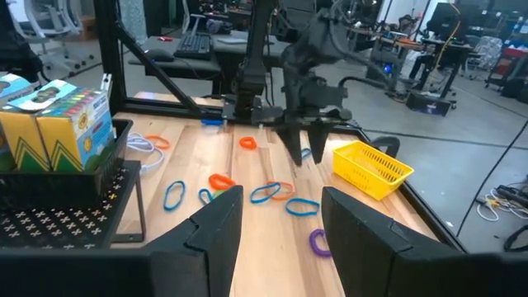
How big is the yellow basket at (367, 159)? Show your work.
True size ≈ 15.0 cm
Opposite edges: (333, 152), (398, 186)
Size in pixels = √((398 - 333)² + (186 - 152)²) = 73 px
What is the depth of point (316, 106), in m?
0.437
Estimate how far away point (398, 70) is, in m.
4.546
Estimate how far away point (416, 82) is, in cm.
426.1
